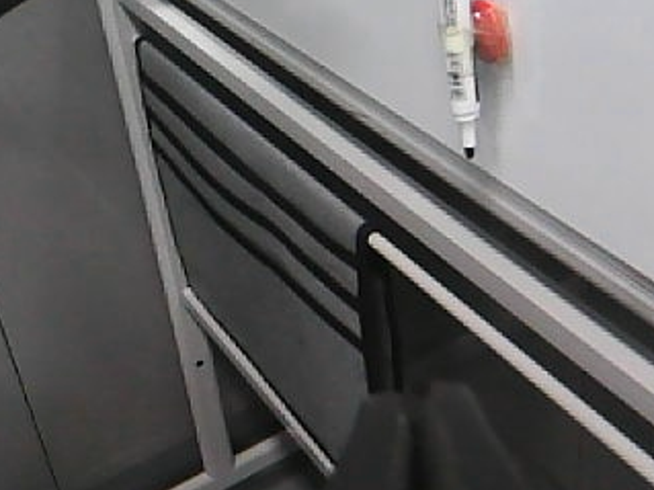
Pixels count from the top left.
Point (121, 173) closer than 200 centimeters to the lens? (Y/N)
Y
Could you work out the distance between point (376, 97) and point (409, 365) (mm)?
approx. 218 millimeters
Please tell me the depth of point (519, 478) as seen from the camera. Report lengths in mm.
approx. 92 millimeters
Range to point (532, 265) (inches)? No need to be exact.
approx. 20 inches
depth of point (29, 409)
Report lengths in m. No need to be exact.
approx. 1.21 meters
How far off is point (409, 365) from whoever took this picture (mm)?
approx. 704 millimeters
